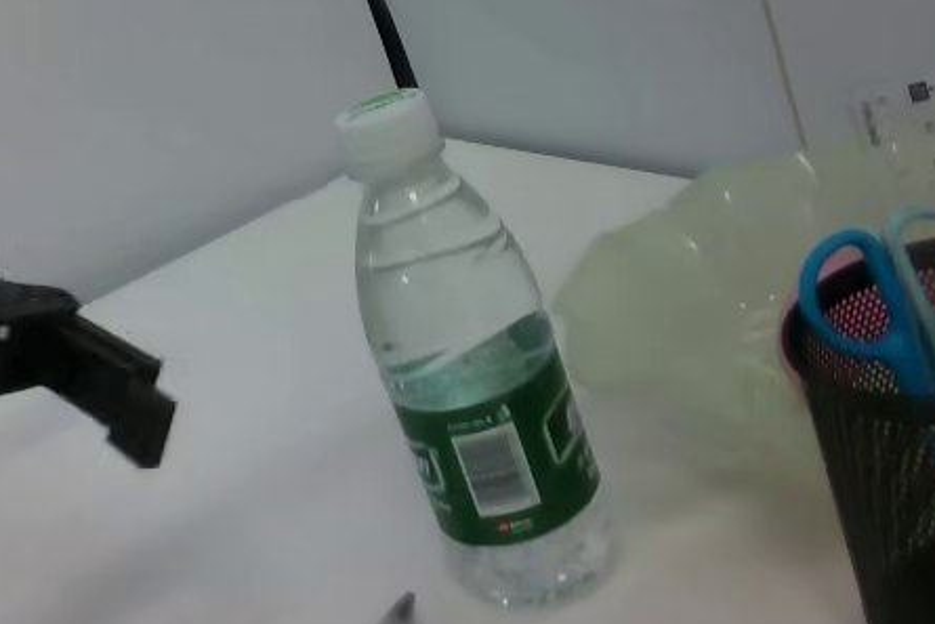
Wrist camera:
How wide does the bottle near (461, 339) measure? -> Approx. 5.7 cm
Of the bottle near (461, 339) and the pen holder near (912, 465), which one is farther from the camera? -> The bottle
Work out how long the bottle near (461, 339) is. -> Approx. 17.9 cm
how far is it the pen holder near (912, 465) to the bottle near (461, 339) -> Approx. 13.7 cm
